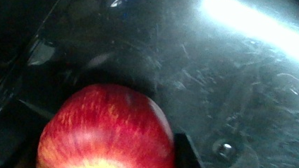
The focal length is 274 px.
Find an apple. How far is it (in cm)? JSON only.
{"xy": [106, 152], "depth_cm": 11.5}
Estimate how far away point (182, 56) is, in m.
0.173
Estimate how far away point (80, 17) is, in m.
0.168
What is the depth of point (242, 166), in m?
0.191
